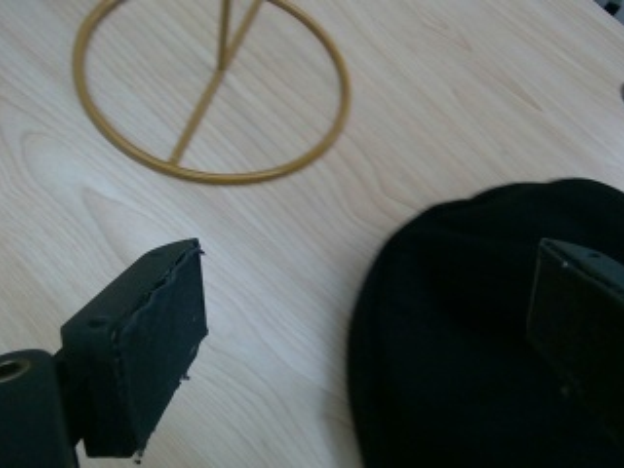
Depth of point 350,221 from the viewer in cm? Number only.
=> 23.5
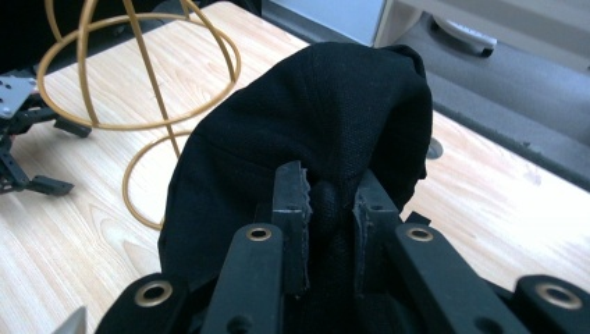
Depth of point 92,244 from the viewer in cm? Number only.
=> 34.0
